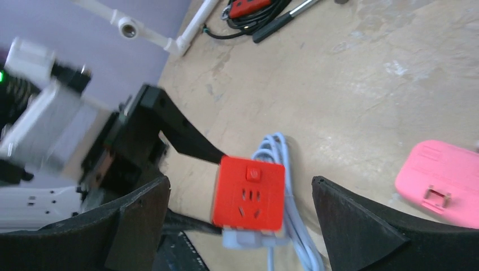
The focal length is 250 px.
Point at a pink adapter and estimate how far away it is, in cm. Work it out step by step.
Location: (440, 180)
Edges: (434, 212), (456, 146)
Size in the image = √((456 − 434)² + (212 − 146)²) = 70 px
True size ≈ 5.6 cm
Depth = focal length × true size / size in the image = 250 × 5.6 / 70 = 20.0 cm
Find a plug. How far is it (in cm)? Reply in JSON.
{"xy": [248, 239], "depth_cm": 21.6}
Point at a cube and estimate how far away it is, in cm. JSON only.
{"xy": [249, 193], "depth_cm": 21.1}
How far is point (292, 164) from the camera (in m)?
0.319
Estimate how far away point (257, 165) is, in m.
0.217
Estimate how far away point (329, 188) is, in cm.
11.8
